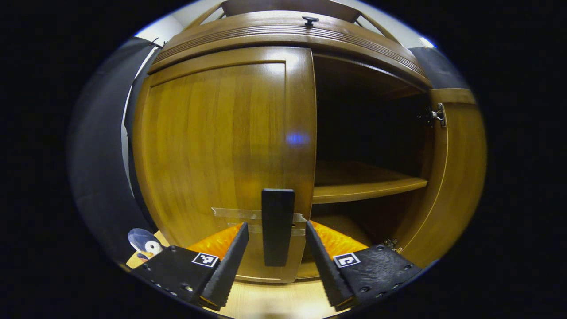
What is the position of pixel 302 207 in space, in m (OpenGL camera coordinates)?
(0.023, -0.060, -0.154)

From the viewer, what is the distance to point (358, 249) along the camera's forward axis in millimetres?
68

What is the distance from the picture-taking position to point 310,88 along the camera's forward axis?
5.29 inches

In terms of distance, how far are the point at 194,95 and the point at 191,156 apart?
85 mm

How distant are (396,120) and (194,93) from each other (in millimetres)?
412

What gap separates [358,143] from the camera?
0.447 meters

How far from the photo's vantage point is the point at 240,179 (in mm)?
155

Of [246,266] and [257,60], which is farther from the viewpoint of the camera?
[246,266]

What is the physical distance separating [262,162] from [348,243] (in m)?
0.122

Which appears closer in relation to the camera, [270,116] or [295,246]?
[270,116]

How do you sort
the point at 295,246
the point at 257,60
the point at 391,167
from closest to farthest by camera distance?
1. the point at 257,60
2. the point at 295,246
3. the point at 391,167

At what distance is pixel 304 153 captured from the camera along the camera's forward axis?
0.482 feet

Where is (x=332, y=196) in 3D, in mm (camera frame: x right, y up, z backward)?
(60, -48, -157)

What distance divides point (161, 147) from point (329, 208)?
610 mm

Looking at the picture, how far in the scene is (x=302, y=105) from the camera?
139 mm

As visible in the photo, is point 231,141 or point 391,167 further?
point 391,167

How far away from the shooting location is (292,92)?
0.136 m

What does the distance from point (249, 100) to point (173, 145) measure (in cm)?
11.5

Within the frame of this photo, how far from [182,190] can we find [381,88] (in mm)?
403

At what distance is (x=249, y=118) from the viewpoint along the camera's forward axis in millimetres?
141

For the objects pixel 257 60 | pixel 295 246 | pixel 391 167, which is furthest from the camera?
pixel 391 167

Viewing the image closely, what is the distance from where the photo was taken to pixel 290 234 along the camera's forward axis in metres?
0.132

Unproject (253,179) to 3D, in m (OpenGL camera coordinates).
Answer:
(-0.033, -0.024, -0.156)
